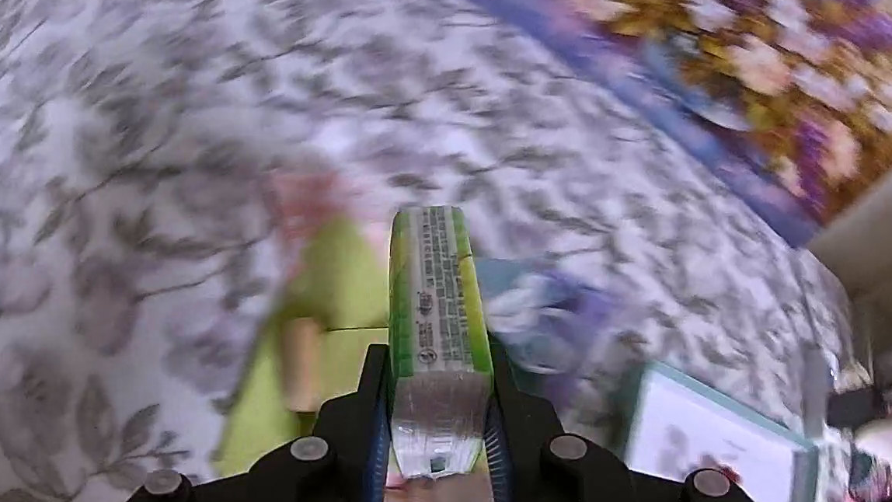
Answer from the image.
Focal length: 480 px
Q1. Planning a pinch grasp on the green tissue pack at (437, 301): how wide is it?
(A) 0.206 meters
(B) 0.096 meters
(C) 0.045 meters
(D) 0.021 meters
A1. D

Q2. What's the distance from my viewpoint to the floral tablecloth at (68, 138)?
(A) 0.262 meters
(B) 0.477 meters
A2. A

